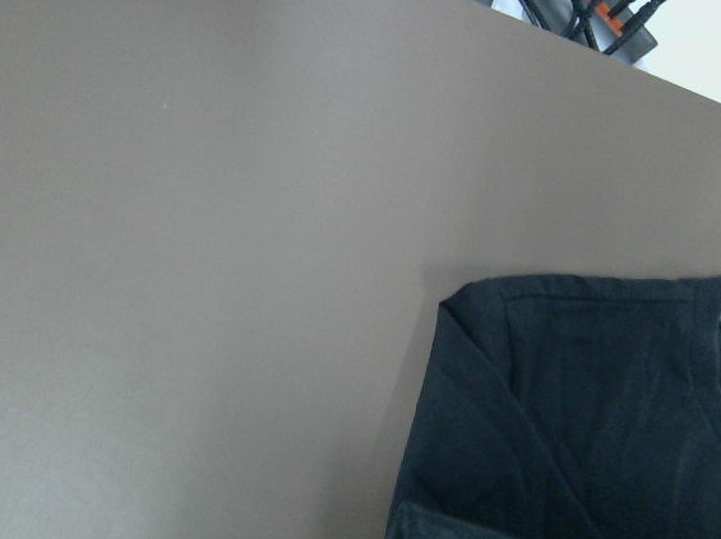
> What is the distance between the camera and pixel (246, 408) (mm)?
It's 315 millimetres away.
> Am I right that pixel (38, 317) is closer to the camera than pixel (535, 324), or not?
Yes.
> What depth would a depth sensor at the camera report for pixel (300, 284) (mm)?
Around 339 millimetres.
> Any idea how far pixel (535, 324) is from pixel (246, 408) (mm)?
approx 177 millimetres
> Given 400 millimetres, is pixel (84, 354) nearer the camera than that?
Yes.
